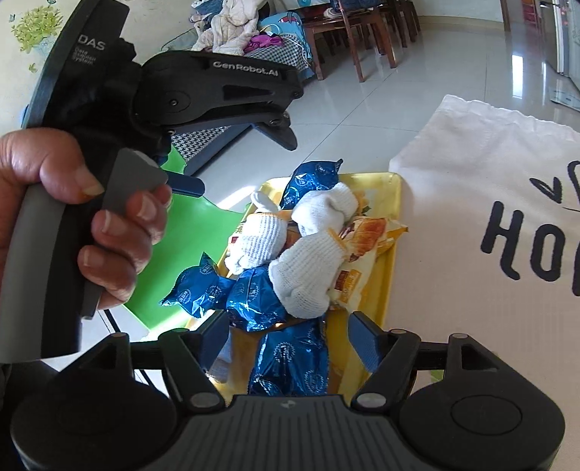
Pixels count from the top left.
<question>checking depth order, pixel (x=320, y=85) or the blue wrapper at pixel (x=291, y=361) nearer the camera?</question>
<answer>It's the blue wrapper at pixel (x=291, y=361).</answer>
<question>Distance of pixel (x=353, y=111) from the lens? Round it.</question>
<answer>About 120 cm from the camera.</answer>
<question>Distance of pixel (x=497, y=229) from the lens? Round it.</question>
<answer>Looks like 28 cm.</answer>
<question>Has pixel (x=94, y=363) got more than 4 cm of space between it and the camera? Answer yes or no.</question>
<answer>Yes</answer>
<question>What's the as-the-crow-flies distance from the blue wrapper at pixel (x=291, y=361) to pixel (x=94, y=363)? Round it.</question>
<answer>That's roughly 17 cm.</answer>
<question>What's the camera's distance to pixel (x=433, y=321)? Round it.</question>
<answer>Depth: 24 cm.</answer>
